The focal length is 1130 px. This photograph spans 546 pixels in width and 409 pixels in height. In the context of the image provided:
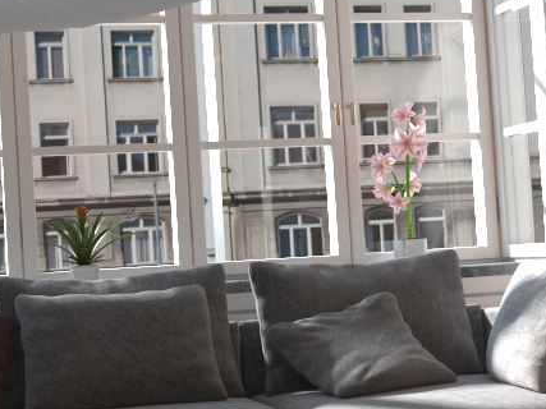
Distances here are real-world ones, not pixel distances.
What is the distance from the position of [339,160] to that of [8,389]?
180cm

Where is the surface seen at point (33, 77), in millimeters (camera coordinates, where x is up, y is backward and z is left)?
(6635, -58473, 12476)

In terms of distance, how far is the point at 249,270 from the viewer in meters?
4.12

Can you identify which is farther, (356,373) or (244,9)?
(244,9)

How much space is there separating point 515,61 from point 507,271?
88.1ft

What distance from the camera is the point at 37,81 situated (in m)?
58.5

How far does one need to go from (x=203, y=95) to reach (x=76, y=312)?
5462 centimetres

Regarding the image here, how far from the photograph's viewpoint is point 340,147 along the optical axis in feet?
15.9

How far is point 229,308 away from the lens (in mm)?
4333

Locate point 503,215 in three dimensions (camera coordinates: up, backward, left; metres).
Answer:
(-0.05, -4.99, -1.00)

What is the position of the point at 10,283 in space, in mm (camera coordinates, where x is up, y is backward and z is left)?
(-272, -3865, 906)

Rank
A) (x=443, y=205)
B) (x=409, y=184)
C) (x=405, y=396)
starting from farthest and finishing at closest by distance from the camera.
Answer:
(x=443, y=205)
(x=409, y=184)
(x=405, y=396)

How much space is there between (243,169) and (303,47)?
6.59 meters

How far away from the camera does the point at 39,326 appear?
3.67m

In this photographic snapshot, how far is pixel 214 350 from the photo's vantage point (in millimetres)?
3905

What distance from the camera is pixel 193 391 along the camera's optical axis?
3684mm

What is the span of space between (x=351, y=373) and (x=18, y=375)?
1097mm

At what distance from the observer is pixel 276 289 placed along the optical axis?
407cm

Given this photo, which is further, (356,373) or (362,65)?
(362,65)

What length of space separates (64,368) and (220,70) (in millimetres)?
52565

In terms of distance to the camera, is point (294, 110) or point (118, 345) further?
point (294, 110)

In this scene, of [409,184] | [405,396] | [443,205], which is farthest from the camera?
[443,205]

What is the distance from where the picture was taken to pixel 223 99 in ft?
182
